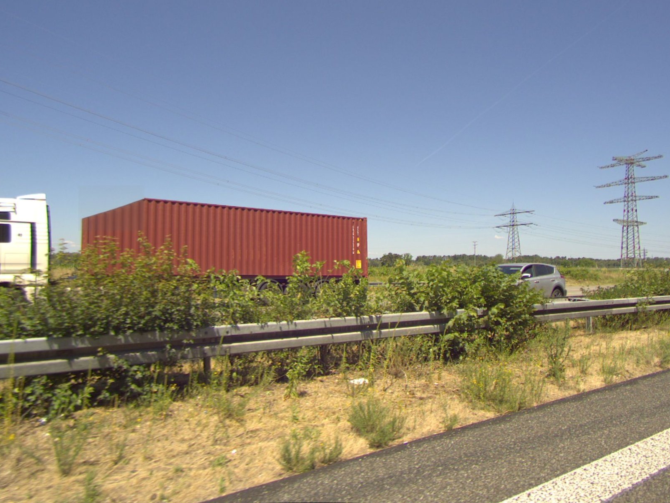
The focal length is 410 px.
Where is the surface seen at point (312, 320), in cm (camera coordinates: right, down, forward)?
(-26, 76, 478)

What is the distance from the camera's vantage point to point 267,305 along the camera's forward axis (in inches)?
194

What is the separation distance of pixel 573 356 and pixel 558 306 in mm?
1806

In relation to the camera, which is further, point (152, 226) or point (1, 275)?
point (152, 226)

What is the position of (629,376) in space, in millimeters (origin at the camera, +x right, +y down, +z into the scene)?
(3830, 1564, 5551)

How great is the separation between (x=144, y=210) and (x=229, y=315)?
12.2 metres

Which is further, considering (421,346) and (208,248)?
(208,248)

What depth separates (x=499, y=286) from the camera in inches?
246

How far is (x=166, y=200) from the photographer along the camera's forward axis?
1532 cm

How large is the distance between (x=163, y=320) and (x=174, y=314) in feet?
0.43

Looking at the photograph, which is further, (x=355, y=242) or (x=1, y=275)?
(x=355, y=242)

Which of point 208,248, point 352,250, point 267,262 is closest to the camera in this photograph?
point 208,248

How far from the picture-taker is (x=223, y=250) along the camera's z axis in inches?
646

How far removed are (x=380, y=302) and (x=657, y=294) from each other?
7878 millimetres

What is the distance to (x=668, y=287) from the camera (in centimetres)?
1045

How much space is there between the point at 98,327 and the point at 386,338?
350 centimetres

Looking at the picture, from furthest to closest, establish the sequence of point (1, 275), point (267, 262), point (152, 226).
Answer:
point (267, 262) > point (152, 226) > point (1, 275)

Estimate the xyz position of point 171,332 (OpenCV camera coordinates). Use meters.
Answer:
(-1.58, 0.75, 3.89)

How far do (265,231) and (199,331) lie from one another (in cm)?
1356

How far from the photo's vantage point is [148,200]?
48.9 feet

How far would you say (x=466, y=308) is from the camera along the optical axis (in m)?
6.19

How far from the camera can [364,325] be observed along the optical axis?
5343 millimetres

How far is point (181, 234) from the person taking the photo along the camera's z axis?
1551 centimetres
